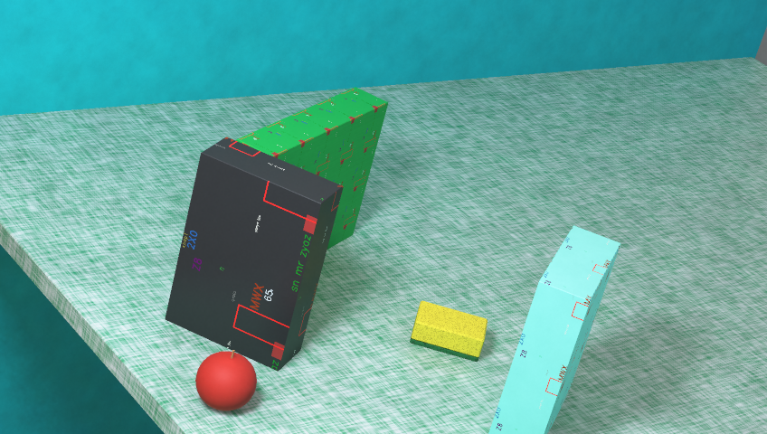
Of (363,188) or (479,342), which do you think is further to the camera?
(363,188)

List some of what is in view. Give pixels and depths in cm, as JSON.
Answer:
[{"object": "sponge", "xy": [449, 331], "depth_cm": 213.6}]

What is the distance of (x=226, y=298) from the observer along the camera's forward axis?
6.604 ft

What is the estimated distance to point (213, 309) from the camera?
2026 mm

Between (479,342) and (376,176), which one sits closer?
(479,342)

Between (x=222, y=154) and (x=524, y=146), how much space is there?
913mm

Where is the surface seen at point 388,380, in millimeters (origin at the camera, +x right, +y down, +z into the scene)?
(6, 197, 2063)

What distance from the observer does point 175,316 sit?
205.1cm

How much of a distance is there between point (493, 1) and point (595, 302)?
1.039 metres

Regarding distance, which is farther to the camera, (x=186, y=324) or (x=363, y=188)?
(x=363, y=188)

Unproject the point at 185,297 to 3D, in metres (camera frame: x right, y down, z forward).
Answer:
(-0.235, 0.096, 2.036)

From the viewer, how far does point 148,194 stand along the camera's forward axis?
91.58 inches

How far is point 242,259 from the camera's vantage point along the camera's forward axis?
6.512 ft

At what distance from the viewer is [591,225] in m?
2.580

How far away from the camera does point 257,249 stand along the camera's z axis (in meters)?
1.972

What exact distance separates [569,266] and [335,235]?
0.456 meters

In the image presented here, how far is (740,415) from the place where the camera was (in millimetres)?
2192

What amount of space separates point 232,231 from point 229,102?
0.705m
